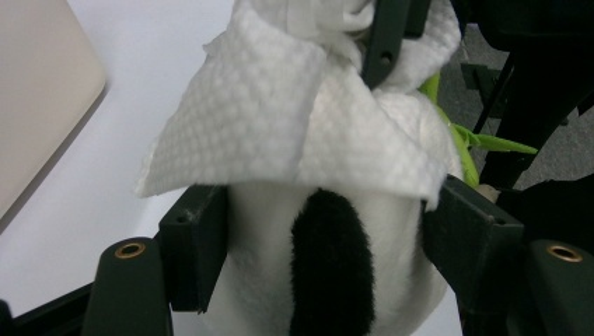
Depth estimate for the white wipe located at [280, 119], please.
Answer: Somewhere near 8.0 cm.
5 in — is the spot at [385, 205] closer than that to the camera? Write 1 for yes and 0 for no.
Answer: 1
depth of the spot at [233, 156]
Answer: That's 8.1 cm.
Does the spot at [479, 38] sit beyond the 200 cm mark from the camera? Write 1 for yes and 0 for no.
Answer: 0
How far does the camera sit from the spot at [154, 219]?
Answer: It's 21.1 cm away.
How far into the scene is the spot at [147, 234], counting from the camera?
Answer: Approximately 20.4 cm.
